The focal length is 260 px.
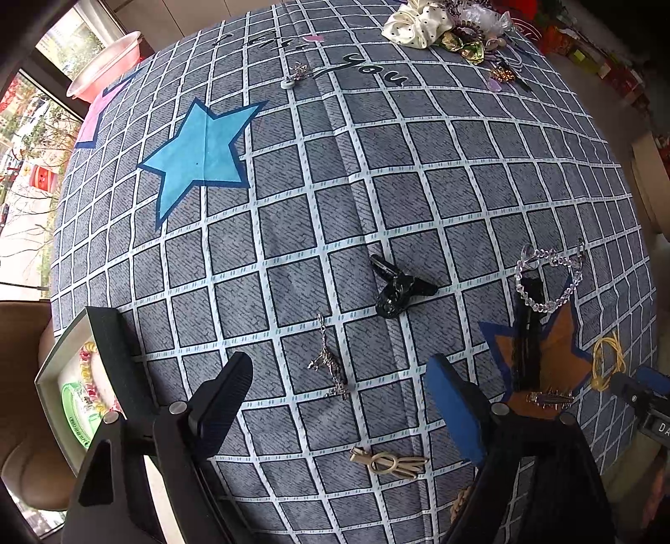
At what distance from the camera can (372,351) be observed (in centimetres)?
15.2

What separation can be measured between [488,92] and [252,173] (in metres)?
0.24

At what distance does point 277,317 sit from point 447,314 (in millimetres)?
106

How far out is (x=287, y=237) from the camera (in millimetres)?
160

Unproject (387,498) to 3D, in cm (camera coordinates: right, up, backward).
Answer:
(3.6, -15.7, -14.0)

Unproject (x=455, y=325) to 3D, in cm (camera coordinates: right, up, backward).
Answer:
(7.5, -2.5, -15.1)

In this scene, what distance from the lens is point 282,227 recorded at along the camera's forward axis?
0.16 meters

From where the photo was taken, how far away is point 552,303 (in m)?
0.14

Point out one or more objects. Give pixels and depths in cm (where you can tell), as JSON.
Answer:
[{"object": "open box", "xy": [76, 377]}, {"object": "small silver chain charm", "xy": [329, 364]}, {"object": "checked tablecloth", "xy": [293, 168], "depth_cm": 16.5}]

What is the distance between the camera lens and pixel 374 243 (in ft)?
0.52

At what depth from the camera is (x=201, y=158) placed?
16.9 centimetres

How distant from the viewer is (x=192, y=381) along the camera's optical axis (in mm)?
153

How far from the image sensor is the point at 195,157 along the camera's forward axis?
0.557 feet

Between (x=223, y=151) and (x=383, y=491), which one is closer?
(x=383, y=491)

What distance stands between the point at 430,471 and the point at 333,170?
22.4cm

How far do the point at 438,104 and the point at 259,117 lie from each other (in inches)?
5.89
